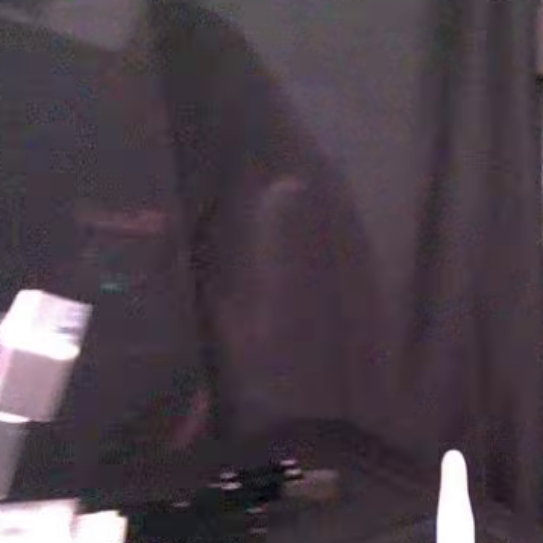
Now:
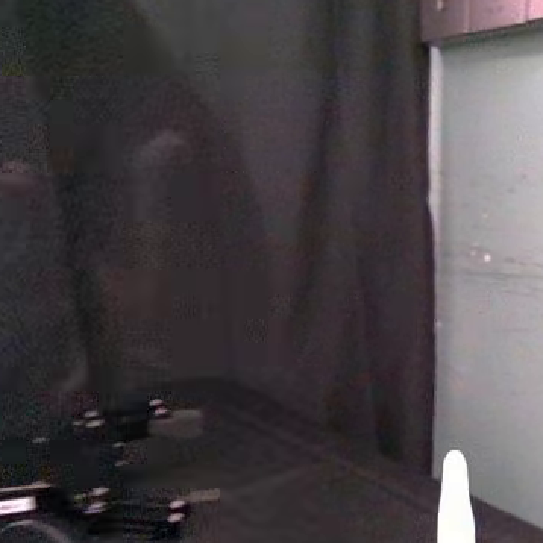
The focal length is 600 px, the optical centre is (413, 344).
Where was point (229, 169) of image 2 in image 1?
[345, 211]
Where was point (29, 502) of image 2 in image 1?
out of view
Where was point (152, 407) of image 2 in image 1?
[284, 467]
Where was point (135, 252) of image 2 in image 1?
[255, 296]
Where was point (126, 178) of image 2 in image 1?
[248, 224]
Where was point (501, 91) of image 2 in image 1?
out of view
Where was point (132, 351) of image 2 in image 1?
[251, 392]
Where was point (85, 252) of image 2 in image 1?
[209, 297]
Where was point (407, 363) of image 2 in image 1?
[522, 404]
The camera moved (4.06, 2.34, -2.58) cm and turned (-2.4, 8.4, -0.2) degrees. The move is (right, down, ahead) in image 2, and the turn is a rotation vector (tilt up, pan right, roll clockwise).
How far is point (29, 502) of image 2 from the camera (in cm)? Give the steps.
In image 1: out of view, so can't triangulate
Depth by eye ≈ 33.4 cm
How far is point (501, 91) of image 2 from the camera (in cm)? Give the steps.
In image 1: out of view, so can't triangulate
Depth by eye ≈ 82.5 cm
